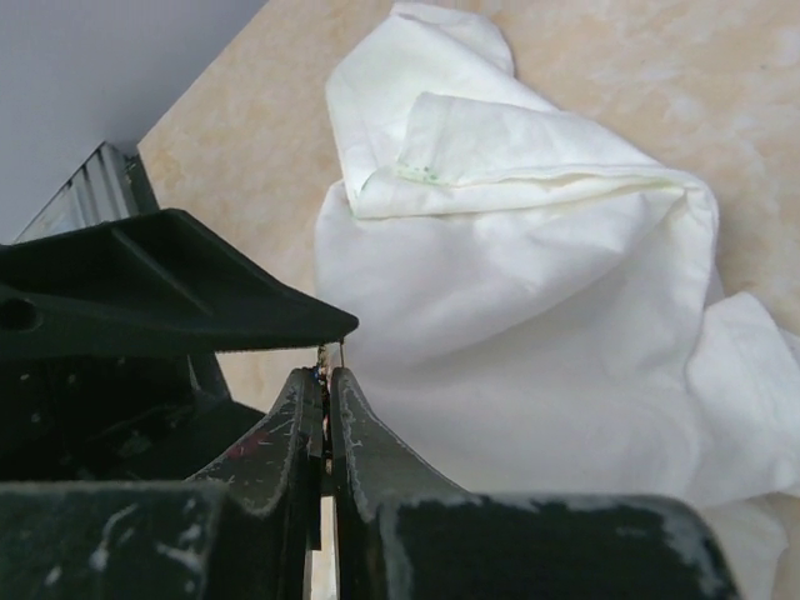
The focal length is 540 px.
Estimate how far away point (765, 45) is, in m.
0.30
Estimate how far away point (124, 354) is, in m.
0.13
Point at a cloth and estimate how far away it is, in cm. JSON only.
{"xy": [564, 369], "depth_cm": 28.6}
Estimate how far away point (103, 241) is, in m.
0.16
